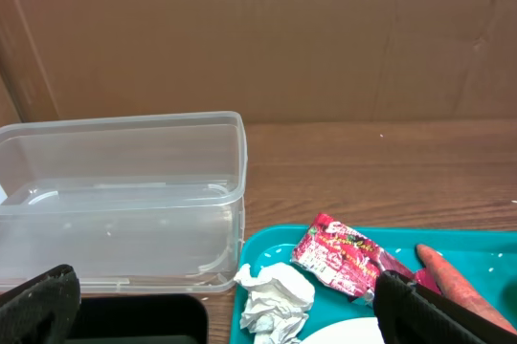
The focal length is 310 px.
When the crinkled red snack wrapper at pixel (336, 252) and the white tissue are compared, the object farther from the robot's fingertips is the crinkled red snack wrapper.
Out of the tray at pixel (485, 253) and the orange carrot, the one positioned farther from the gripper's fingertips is the tray.
